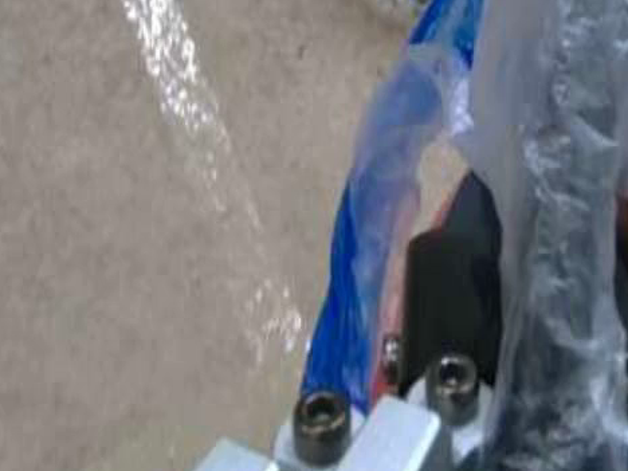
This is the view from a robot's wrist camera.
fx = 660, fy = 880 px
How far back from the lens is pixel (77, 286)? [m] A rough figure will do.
0.51m
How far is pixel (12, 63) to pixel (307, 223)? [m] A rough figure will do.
0.24m
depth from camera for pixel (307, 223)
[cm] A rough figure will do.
55cm
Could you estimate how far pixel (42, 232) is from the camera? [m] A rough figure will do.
0.52m
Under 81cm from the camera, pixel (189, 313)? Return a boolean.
true
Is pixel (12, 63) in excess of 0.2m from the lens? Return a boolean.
true
